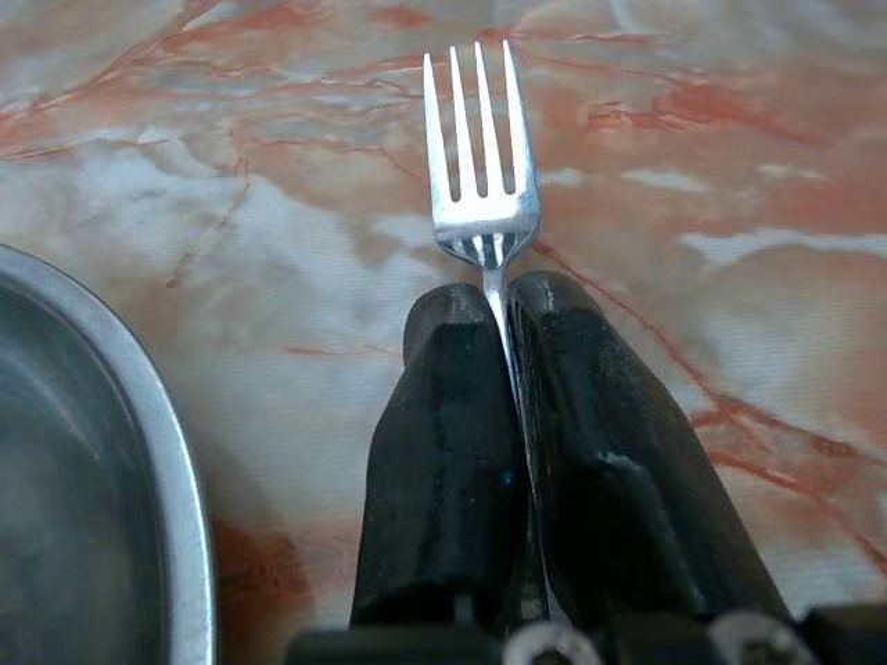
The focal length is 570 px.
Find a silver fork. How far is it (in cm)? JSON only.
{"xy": [488, 229], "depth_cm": 12.7}
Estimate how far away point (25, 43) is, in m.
0.254
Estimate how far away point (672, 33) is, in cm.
22.1
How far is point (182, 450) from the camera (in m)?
0.085
